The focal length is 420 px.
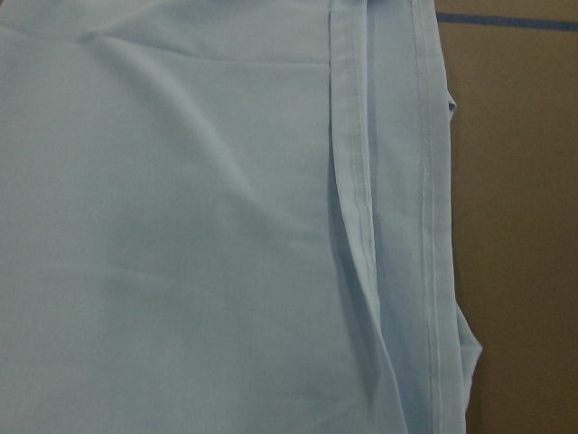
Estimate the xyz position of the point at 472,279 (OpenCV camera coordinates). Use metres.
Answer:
(0.108, 0.038, 0.246)

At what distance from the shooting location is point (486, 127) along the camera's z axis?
289 millimetres

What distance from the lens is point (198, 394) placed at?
22.3cm

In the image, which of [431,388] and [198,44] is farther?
[198,44]

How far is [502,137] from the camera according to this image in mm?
285

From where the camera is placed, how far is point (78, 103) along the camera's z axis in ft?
0.989

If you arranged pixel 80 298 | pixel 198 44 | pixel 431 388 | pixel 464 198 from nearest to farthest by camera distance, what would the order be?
pixel 431 388 < pixel 80 298 < pixel 464 198 < pixel 198 44

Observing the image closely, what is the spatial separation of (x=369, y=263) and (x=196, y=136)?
0.144 metres

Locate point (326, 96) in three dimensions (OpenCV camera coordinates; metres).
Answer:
(0.026, -0.086, 0.301)

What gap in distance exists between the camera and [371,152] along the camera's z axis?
0.281m

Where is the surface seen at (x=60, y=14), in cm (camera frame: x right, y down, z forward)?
(-18.7, -16.3, 33.8)

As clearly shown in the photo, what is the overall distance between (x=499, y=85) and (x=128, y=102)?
0.882ft

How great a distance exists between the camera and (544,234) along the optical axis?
0.257 metres

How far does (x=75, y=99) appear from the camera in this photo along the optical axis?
30.3 cm

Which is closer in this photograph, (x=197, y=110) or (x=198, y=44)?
(x=197, y=110)

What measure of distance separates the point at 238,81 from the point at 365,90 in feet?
0.303

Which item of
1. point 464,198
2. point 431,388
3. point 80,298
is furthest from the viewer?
point 464,198

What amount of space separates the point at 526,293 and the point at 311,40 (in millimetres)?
232

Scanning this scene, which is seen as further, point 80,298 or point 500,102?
point 500,102

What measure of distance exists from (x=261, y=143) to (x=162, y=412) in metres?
0.173

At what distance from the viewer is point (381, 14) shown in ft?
1.087

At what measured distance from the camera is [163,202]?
0.269m

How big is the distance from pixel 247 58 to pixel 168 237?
5.91 inches
